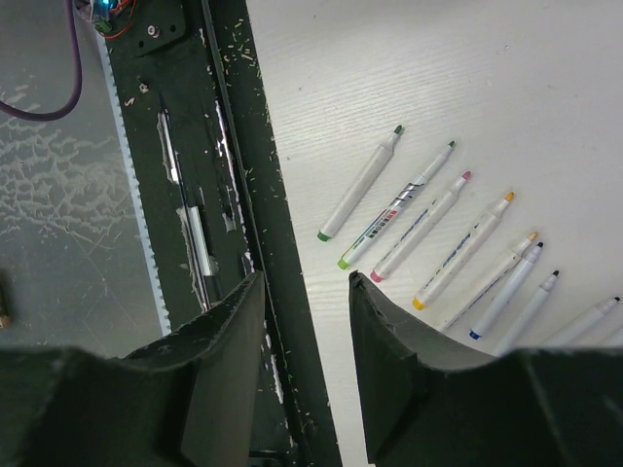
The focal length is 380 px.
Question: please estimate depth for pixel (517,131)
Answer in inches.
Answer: 10.6 in

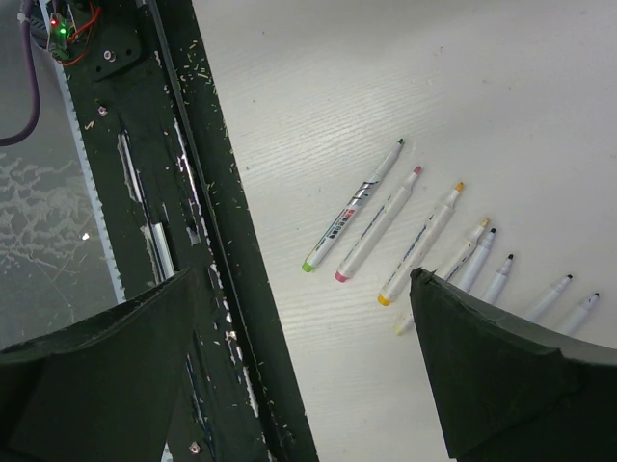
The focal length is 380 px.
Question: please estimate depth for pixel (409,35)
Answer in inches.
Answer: 11.4 in

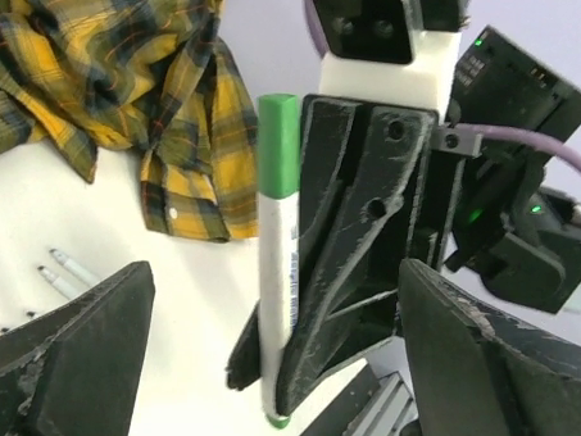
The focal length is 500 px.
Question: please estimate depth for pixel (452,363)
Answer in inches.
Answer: 4.1 in

